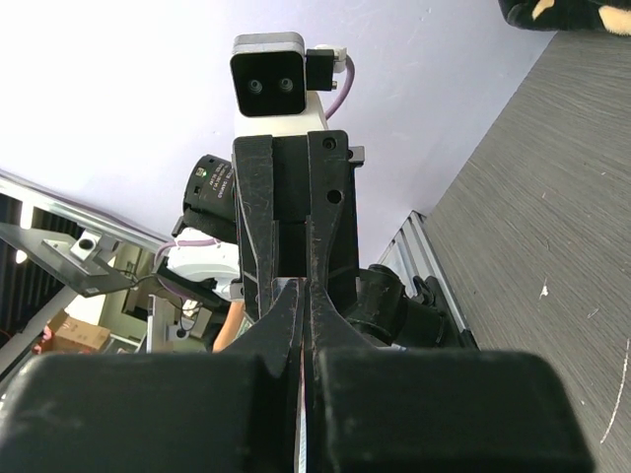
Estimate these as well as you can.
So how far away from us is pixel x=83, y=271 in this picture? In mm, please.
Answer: 755 millimetres or so.
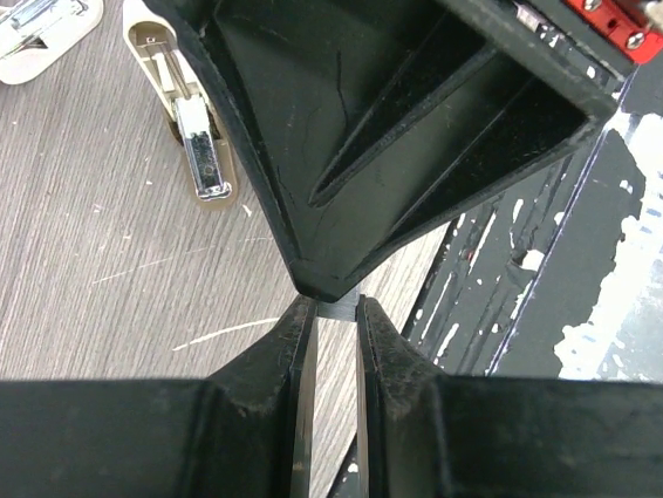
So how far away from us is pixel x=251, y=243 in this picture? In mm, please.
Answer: 273 millimetres or so.
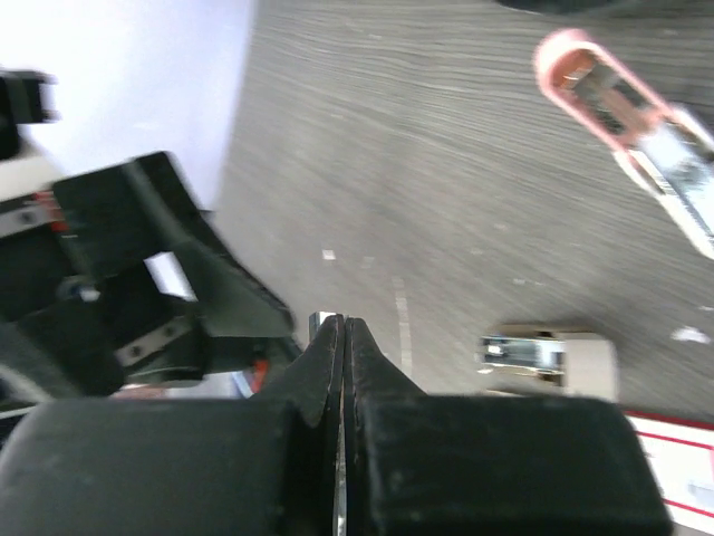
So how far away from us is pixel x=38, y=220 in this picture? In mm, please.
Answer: 196 millimetres or so.
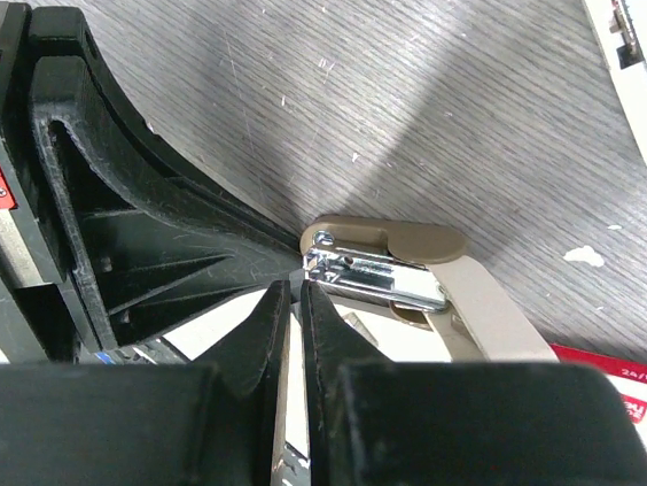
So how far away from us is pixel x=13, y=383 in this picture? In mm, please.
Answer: 32 millimetres or so.
